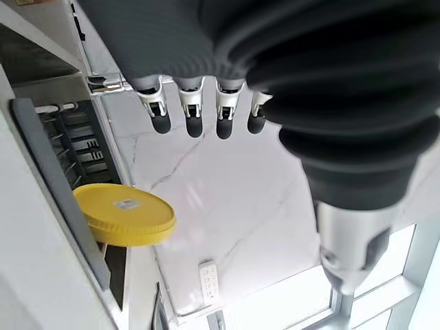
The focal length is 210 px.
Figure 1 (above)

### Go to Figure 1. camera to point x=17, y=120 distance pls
Approx. 5.7 inches.

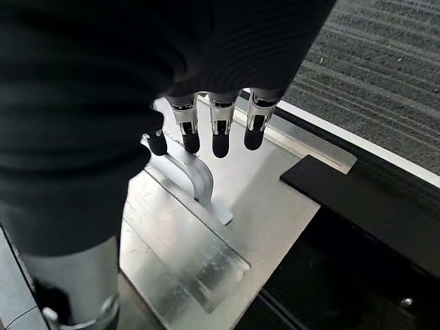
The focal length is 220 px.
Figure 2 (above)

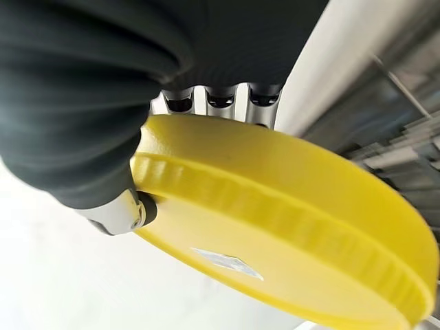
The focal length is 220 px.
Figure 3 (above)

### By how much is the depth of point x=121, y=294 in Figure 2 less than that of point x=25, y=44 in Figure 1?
3.3 inches.

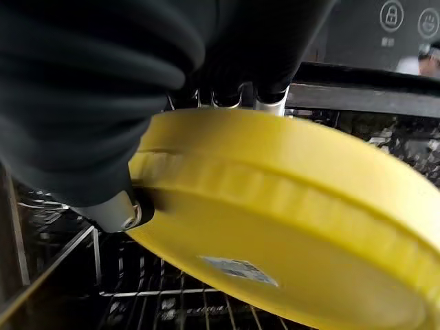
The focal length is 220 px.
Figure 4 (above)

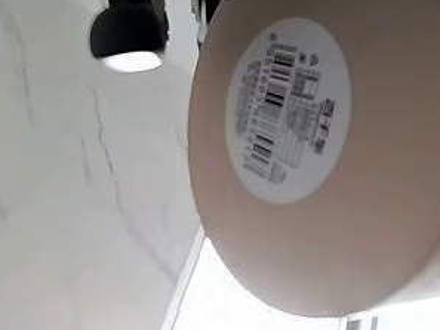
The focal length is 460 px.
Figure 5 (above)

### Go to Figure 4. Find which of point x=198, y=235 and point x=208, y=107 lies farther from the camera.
Point x=198, y=235.

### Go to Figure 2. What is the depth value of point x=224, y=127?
Approx. 6.5 inches.

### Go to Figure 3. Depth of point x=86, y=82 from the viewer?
Approx. 1.6 inches.

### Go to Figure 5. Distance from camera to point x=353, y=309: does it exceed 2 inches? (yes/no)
Yes.

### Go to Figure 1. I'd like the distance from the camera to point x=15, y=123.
Approx. 5.8 inches.

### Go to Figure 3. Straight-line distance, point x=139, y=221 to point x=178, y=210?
Approx. 0.8 inches.

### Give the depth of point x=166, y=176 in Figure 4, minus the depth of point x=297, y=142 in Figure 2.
-8.3 inches.

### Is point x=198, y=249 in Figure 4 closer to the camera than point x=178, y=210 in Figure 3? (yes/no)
No.

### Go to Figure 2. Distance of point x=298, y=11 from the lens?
Approx. 2.5 inches.

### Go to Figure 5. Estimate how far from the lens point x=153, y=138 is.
Approx. 45.3 inches.

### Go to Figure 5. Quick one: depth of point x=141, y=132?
Approx. 45.3 inches.

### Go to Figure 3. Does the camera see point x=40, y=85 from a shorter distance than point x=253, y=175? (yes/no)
Yes.

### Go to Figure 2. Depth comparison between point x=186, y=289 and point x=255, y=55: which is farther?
Point x=186, y=289.

